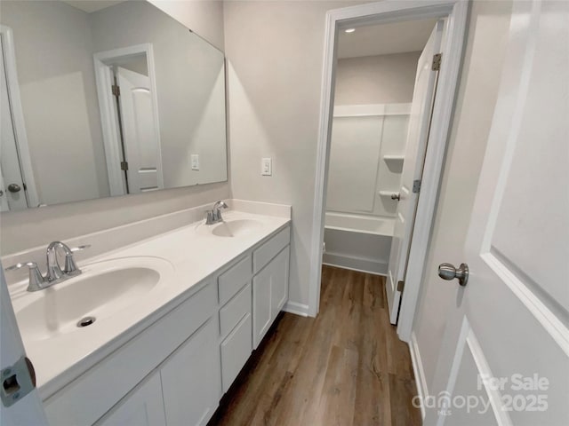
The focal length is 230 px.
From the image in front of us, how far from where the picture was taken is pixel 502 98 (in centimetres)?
54

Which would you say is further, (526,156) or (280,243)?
(280,243)

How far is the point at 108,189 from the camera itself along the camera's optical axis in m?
1.05

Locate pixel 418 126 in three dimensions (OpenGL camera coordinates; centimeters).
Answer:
(87, 56, -152)

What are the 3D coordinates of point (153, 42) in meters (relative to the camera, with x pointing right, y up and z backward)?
(-0.67, 0.87, -1.19)

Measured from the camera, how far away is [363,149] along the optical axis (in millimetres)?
2906

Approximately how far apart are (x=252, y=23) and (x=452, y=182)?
1.58 meters

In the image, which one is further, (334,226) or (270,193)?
(334,226)

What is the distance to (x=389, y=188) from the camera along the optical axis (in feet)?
9.48

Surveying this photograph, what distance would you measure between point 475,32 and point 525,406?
1.43m

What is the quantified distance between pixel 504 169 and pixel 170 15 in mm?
1646

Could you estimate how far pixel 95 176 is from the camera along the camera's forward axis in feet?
3.28

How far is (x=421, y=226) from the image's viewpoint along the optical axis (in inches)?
56.8

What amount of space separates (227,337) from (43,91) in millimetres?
1184

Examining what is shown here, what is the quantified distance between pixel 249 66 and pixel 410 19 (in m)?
1.01

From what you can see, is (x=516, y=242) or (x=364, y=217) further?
(x=364, y=217)

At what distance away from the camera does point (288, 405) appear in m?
1.22

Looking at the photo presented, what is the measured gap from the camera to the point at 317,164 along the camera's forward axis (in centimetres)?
158

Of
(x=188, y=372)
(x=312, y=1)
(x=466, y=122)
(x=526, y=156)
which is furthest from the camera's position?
(x=312, y=1)

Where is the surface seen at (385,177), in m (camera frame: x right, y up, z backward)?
(1.24, 0.44, -2.88)

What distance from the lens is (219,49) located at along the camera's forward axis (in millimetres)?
1610

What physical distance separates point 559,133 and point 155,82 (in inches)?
59.9

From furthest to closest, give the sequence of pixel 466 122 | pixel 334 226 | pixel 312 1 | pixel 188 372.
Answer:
pixel 334 226 > pixel 312 1 > pixel 466 122 > pixel 188 372
